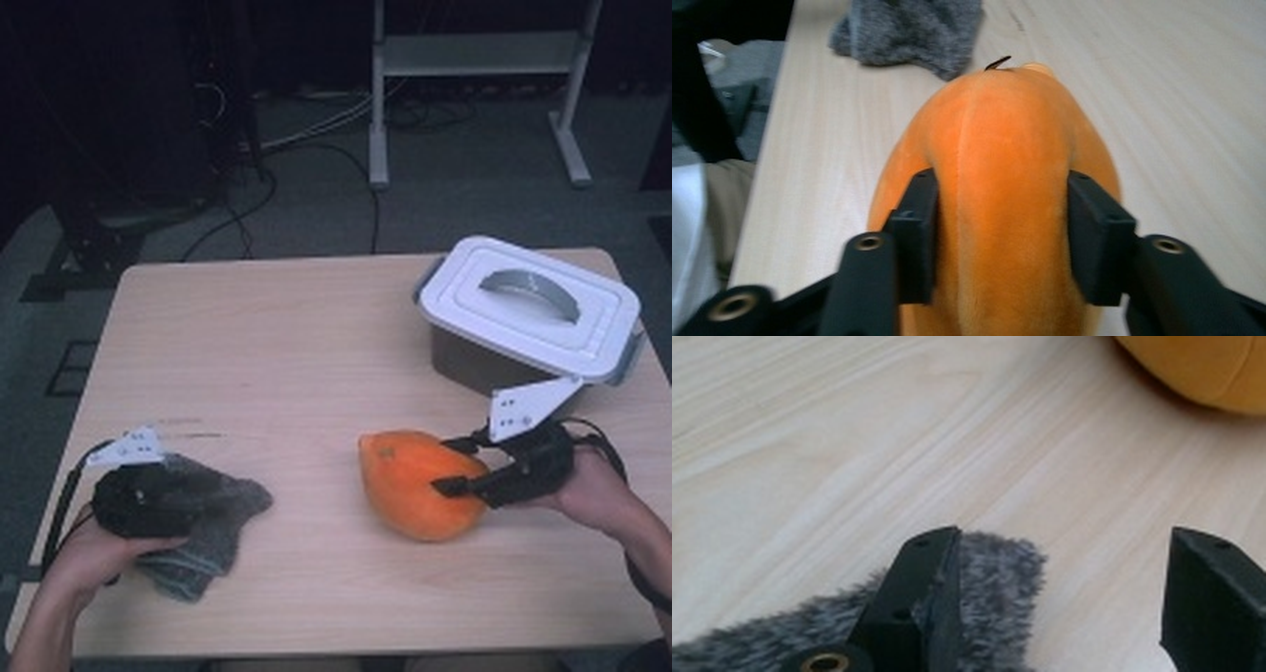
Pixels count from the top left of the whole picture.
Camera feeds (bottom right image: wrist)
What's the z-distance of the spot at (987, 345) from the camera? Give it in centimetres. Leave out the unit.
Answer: 25.8
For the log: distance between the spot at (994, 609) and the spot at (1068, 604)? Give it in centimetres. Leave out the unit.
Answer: 5.4
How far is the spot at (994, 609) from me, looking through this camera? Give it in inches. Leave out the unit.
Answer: 5.2
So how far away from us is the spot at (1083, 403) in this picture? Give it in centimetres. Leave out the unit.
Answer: 24.5
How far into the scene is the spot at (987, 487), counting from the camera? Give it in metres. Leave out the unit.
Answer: 0.204
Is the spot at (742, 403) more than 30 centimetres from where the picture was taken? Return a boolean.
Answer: false
